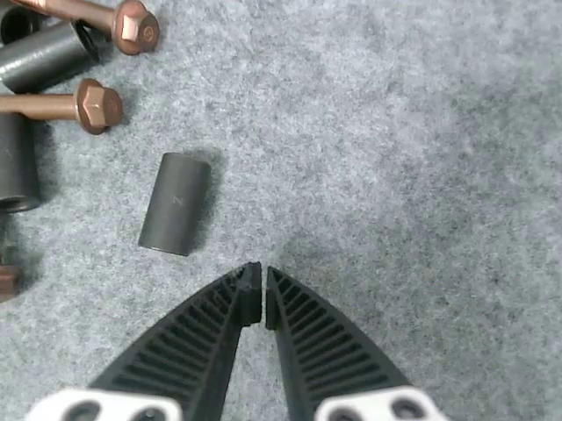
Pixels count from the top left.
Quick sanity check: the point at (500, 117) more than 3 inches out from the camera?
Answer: Yes
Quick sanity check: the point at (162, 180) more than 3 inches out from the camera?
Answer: Yes
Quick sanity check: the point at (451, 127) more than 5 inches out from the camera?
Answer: Yes
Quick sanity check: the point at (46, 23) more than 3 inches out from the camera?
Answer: Yes
